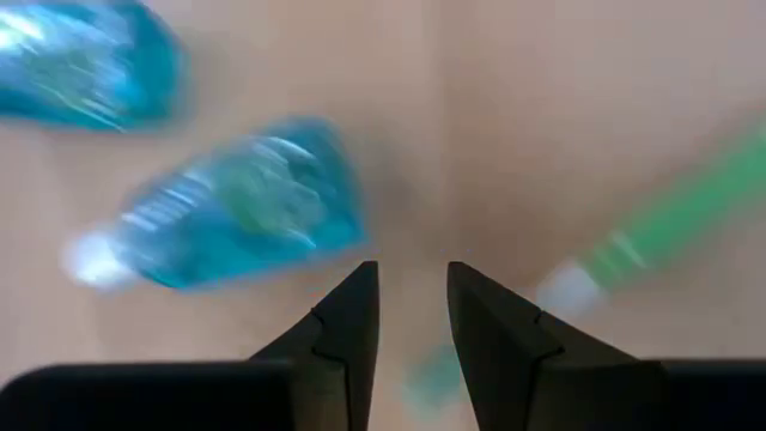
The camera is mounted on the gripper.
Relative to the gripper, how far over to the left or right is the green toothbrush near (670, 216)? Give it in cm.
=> 6.5 centimeters right.
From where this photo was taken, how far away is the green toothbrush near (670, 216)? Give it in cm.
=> Approximately 10.0 centimeters.
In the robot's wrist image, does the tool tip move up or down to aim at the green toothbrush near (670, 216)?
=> Up.
